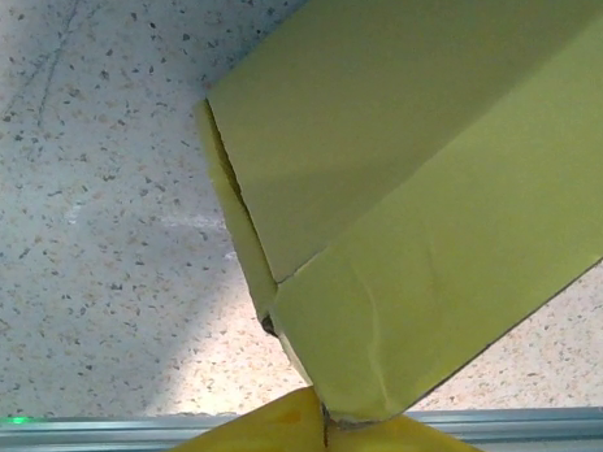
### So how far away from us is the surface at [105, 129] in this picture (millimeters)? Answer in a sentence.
In camera coordinates, the surface at [105, 129] has a depth of 214 mm.

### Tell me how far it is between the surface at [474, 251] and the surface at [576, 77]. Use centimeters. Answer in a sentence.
The surface at [474, 251] and the surface at [576, 77] sit about 3.8 cm from each other.

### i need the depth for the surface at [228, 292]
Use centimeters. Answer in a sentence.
The z-distance from the camera to the surface at [228, 292] is 25.8 cm.

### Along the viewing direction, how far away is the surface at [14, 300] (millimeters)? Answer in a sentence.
The distance from the camera to the surface at [14, 300] is 244 mm.

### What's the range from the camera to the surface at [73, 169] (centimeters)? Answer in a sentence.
The camera sees the surface at [73, 169] at a depth of 22.0 cm.

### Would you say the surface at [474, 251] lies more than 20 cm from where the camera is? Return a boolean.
false

